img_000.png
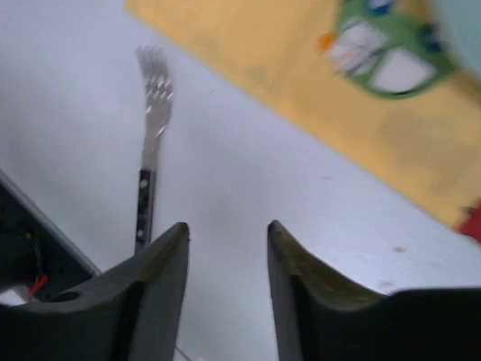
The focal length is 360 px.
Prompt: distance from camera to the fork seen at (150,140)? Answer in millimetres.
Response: 285

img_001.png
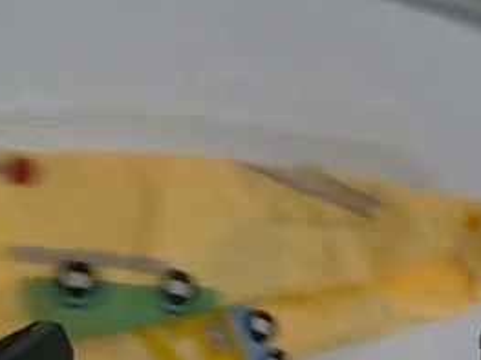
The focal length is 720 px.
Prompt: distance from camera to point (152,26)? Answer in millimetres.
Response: 391

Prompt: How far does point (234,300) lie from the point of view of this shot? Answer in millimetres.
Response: 350

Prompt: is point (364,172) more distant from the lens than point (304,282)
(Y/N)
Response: Y

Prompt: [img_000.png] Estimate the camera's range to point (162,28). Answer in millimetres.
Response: 268

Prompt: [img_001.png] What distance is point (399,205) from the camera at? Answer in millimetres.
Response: 409

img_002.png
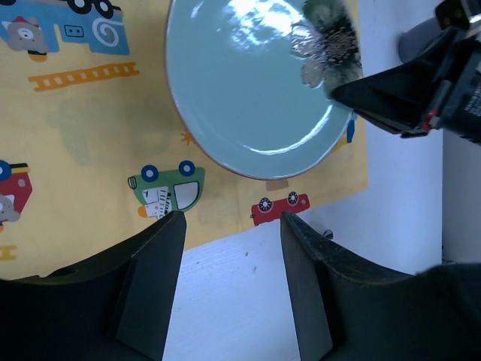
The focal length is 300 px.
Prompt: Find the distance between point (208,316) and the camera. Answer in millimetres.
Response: 362

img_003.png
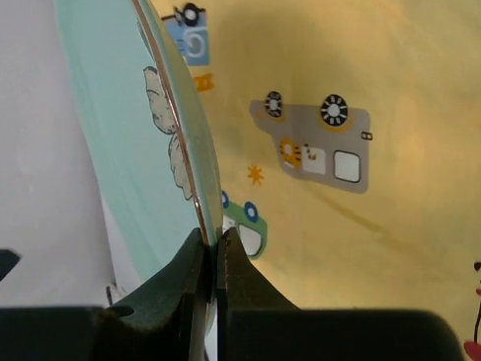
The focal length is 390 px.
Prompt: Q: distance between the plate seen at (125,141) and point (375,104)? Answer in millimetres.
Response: 127

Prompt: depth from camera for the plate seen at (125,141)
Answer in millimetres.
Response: 192

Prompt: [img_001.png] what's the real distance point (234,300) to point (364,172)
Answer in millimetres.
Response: 145

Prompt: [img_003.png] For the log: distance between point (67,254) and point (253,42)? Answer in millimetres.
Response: 626

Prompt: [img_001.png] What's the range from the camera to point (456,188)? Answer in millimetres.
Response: 496

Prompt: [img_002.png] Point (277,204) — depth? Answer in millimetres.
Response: 409

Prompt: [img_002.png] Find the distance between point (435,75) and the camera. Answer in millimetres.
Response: 270

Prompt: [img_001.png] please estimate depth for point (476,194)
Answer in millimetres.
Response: 506

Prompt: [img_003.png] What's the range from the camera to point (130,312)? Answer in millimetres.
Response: 70

